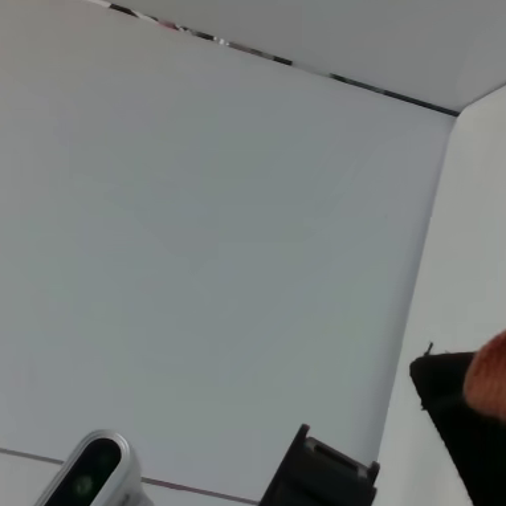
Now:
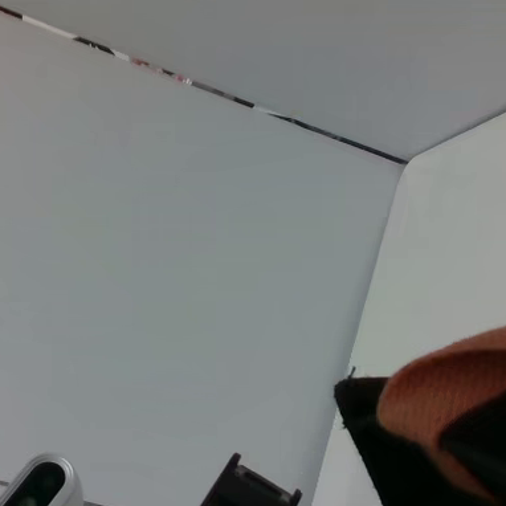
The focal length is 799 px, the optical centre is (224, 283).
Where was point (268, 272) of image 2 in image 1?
[315, 237]
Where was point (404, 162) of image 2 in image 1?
[455, 113]
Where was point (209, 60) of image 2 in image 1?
[244, 17]
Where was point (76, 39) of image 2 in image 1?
[110, 6]
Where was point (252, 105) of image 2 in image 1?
[290, 62]
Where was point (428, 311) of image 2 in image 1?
[489, 270]
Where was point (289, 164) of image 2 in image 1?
[332, 123]
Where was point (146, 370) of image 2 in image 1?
[195, 344]
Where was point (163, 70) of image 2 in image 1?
[198, 33]
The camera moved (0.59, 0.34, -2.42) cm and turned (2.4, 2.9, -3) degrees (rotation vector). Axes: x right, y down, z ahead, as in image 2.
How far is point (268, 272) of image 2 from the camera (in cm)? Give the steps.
In image 1: (315, 237)
Lens distortion: small
Corrected for the turn = (315, 237) rotated by (-2.4, -2.9, 3) degrees = (276, 274)
Disparity in x = 276 - 268 = 8 px, too small to triangulate
Estimated depth ≈ 76.4 cm
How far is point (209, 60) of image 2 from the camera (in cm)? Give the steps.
In image 1: (244, 17)
Lens distortion: small
Corrected for the turn = (244, 17) rotated by (-2.4, -2.9, 3) degrees = (216, 54)
Disparity in x = 216 - 209 = 7 px, too small to triangulate
Estimated depth ≈ 69.2 cm
